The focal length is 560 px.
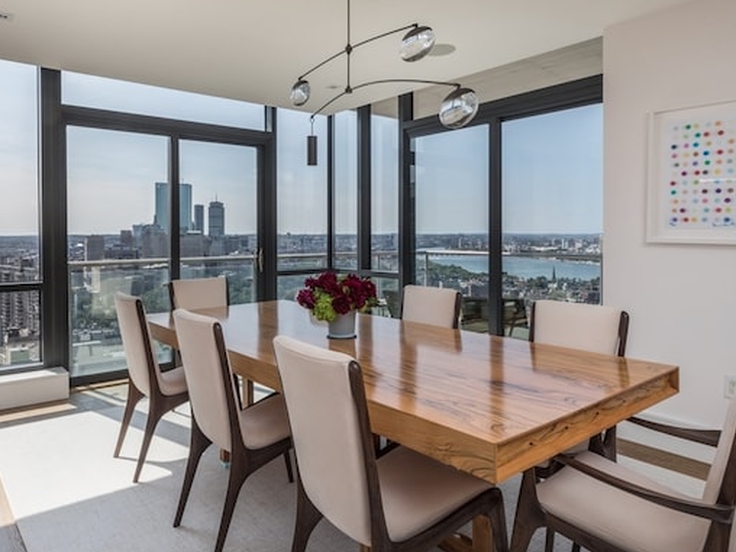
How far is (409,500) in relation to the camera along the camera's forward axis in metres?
1.71

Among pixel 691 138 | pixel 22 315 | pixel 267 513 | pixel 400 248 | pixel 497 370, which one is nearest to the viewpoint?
pixel 497 370

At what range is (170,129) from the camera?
196 inches

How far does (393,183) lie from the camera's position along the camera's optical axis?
5.44m

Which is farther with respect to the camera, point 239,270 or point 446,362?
point 239,270

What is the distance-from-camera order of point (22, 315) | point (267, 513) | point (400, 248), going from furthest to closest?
point (400, 248) → point (22, 315) → point (267, 513)

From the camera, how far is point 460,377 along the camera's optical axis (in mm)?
1977

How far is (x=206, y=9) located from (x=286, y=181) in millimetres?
2779

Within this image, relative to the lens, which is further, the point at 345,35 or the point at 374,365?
the point at 345,35

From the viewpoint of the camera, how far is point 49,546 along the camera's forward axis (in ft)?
7.45

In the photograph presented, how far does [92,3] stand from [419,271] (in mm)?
3341

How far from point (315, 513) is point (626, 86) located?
306 centimetres

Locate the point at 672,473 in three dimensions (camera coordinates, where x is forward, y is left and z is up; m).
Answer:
(3.02, -1.63, -1.05)

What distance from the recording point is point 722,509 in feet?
4.42

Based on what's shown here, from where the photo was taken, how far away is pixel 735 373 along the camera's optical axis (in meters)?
3.06

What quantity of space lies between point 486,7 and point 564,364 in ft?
6.79

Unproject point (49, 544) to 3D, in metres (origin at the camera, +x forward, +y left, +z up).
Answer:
(2.29, 1.32, -1.11)

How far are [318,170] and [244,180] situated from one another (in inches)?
34.5

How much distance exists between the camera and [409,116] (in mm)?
5139

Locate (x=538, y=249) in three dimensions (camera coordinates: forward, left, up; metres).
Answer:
(4.15, -1.26, 0.19)

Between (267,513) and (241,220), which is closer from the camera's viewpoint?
(267,513)

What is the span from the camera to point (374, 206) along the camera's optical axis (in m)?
5.70

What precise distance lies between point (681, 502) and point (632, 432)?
233cm
